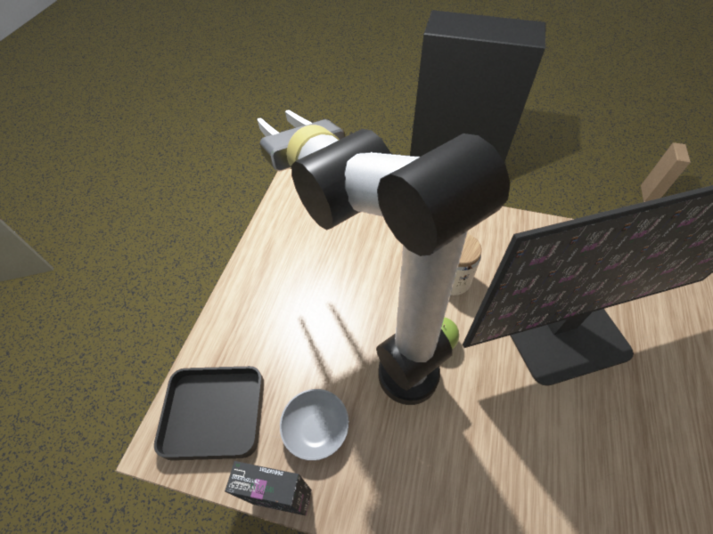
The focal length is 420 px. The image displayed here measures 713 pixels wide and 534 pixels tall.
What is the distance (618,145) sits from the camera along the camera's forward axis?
2.299m

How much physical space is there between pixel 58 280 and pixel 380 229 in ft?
5.253

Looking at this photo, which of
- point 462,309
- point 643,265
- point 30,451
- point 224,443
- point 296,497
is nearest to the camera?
point 296,497

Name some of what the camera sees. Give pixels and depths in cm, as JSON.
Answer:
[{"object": "monitor", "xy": [592, 281], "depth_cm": 65.3}, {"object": "tray", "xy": [210, 414], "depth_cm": 78.2}, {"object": "box", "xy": [269, 488], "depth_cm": 55.9}, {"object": "bowl", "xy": [314, 424], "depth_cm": 76.7}]

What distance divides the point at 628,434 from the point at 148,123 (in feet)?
8.876

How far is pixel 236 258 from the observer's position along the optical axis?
39.10 inches

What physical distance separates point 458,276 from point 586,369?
0.305 m

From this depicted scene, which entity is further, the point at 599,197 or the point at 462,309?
the point at 599,197

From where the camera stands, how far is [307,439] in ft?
2.472

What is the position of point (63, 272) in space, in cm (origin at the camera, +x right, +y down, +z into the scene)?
(-131.2, 2.6, 186.3)

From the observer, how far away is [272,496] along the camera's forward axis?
55.4 cm

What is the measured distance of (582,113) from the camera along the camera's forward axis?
2.467 metres

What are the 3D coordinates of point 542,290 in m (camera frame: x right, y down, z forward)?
(0.280, 0.036, 0.626)

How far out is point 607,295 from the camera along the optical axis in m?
0.726

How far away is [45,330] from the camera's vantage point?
1.699m

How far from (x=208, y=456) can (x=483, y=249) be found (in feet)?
2.382

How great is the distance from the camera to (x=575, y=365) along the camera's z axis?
0.819 meters

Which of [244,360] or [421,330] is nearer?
[421,330]
